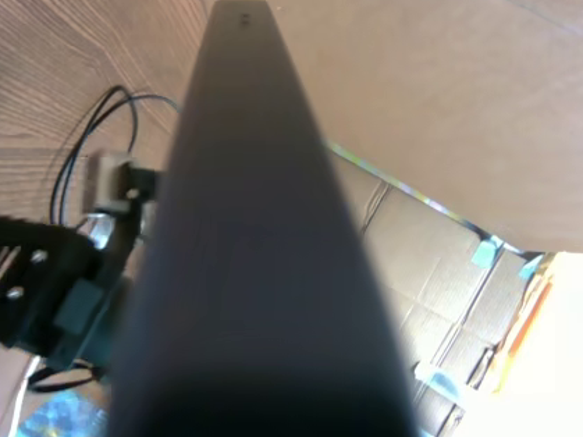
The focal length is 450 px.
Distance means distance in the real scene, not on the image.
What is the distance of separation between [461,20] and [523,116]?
161 mm

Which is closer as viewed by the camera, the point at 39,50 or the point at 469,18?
the point at 39,50

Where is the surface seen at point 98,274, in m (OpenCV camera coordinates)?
(-0.103, 0.030, 0.232)

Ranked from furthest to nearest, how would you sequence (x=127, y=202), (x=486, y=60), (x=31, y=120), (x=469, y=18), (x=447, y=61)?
1. (x=447, y=61)
2. (x=486, y=60)
3. (x=469, y=18)
4. (x=31, y=120)
5. (x=127, y=202)

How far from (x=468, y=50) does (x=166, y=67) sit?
14.84 inches

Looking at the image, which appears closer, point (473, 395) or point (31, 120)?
point (31, 120)

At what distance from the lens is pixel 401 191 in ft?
3.603

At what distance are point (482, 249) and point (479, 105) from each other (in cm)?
64.9

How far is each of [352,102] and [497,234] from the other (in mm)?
560

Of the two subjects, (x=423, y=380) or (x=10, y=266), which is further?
(x=423, y=380)

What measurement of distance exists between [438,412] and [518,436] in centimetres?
20.4

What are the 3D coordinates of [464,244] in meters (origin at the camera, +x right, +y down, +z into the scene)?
(0.400, 0.060, 1.106)

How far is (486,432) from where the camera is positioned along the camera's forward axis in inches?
44.37

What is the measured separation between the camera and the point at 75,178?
506 mm

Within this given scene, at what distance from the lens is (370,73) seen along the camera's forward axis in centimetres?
59.7

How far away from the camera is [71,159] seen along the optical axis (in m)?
0.470

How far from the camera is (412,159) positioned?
859mm

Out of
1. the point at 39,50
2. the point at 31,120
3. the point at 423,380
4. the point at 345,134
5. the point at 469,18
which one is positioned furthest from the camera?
the point at 423,380

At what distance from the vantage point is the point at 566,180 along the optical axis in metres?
0.613

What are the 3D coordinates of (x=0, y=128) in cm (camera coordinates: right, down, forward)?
(-22.6, -7.0, 32.8)

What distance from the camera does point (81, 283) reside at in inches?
8.83

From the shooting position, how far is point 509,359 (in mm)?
1110

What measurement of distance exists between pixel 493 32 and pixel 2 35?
15.20 inches
